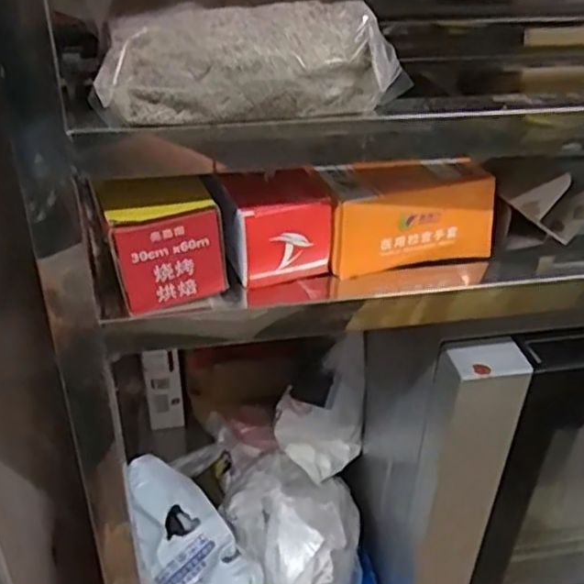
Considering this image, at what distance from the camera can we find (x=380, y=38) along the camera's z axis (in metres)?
0.391

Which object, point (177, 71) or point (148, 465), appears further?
point (148, 465)

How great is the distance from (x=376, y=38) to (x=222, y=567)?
1.718ft

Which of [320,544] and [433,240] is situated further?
[320,544]

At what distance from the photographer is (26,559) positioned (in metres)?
0.754

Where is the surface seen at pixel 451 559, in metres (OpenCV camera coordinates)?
(0.158, 0.265, 0.702)

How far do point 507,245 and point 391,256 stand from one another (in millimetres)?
100

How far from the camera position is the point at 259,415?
101.9cm

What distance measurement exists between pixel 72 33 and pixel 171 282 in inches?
7.48

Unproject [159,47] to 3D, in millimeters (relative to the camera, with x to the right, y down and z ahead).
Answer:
(-70, -131, 370)

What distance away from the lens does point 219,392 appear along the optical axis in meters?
1.011

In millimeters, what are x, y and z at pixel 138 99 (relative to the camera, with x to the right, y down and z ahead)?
(-82, -103, 372)

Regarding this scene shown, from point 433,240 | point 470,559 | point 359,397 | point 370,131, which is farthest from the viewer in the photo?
point 359,397

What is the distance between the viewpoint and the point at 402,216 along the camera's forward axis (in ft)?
1.600

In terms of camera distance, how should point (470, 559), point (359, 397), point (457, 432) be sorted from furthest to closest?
1. point (359, 397)
2. point (470, 559)
3. point (457, 432)

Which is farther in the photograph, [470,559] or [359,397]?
[359,397]

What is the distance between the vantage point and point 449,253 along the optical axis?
52.0 cm

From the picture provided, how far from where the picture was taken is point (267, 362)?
97.2cm

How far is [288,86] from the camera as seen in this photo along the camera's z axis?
1.256 ft

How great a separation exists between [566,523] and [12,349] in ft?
2.563

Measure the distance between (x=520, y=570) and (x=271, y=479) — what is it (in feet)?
1.123

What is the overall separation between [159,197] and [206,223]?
33mm

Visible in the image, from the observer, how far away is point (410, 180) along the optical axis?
0.527m
